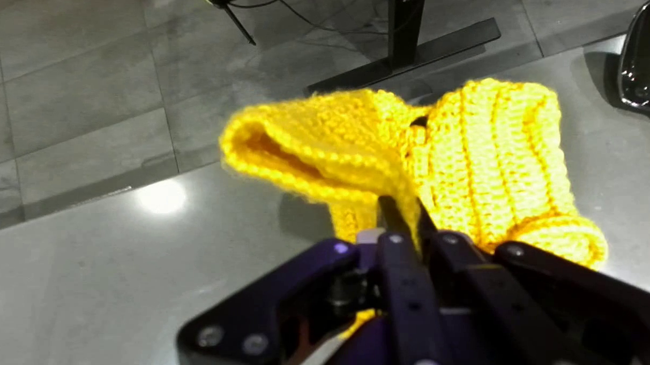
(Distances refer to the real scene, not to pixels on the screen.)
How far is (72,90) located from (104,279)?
1.44 m

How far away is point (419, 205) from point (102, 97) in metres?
1.60

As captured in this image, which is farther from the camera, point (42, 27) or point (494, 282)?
point (42, 27)

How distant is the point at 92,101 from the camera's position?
1470 mm

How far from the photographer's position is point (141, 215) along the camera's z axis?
343mm

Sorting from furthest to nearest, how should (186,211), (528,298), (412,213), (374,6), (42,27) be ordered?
(42,27) > (374,6) > (186,211) > (412,213) > (528,298)

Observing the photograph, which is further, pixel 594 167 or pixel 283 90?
pixel 283 90

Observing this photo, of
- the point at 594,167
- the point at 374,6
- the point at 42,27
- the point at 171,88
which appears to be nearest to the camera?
the point at 594,167

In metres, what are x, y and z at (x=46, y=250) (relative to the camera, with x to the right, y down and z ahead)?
(-0.249, 0.061, 0.356)

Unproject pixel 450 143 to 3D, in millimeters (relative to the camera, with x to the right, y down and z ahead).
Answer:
(64, -20, 198)

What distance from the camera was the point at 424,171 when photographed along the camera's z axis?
194mm

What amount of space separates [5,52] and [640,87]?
6.604 ft

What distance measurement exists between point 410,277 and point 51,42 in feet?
6.15

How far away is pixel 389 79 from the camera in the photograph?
1273 millimetres

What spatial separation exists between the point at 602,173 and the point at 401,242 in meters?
0.24

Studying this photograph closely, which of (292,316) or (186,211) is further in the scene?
(186,211)

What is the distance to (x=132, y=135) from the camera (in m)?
1.42

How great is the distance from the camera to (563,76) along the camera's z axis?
0.965 feet

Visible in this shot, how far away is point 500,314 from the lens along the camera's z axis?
8.6 centimetres

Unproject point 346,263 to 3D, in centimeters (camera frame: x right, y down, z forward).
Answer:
(0.6, 2.3, 11.3)

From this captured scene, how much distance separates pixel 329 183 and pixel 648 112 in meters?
0.25

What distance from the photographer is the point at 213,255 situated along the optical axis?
32.7cm
